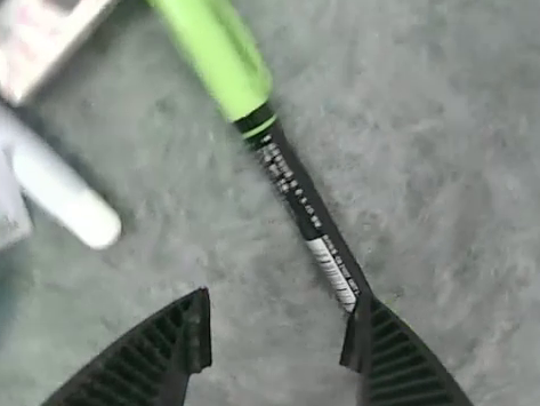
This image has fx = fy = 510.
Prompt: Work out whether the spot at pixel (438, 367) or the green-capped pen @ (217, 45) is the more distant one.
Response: the green-capped pen @ (217, 45)

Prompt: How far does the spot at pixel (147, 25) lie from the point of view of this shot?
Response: roughly 14.1 centimeters

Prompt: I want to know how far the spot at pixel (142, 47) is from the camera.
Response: roughly 14.1 centimeters

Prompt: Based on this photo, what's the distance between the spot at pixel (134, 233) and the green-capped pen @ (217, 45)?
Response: roughly 5.8 centimeters

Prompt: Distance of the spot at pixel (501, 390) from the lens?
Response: roughly 18.7 centimeters

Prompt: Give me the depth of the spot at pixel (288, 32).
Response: roughly 14.9 centimeters

